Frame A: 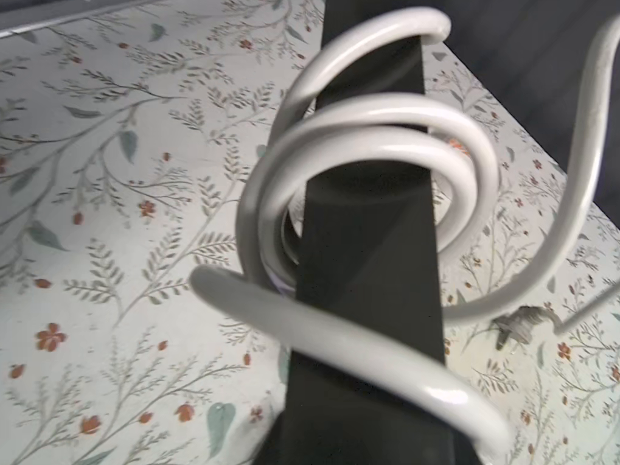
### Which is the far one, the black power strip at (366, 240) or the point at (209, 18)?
The point at (209, 18) is further away.

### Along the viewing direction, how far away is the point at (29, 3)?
About 42.0 cm from the camera.

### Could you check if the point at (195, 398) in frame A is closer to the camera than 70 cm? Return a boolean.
True

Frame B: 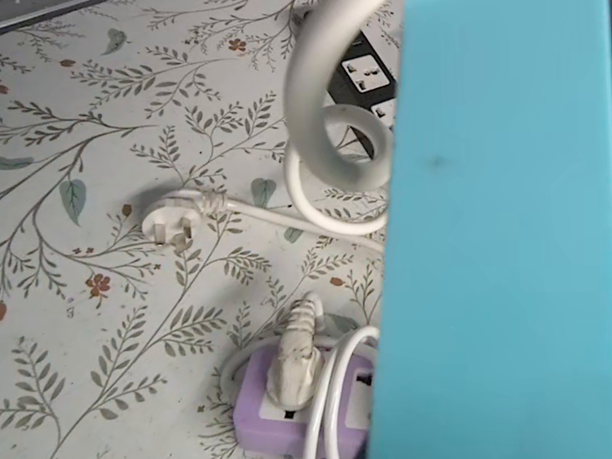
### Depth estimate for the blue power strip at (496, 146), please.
About 7.3 cm.

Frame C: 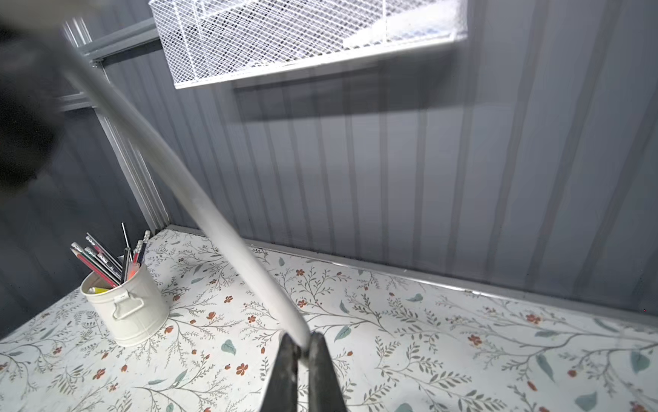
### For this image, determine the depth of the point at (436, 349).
Close to 36.0 cm.

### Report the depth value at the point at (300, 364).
About 8.0 cm from the camera.

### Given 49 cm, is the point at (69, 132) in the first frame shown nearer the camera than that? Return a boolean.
True

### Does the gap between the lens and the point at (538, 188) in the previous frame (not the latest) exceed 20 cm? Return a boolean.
False

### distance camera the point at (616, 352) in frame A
Looks like 45.9 cm.

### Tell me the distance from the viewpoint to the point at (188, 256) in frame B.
44.0 cm, roughly.

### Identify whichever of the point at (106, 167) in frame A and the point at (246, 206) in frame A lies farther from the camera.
the point at (106, 167) in frame A

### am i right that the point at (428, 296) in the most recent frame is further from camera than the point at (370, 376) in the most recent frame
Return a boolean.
True

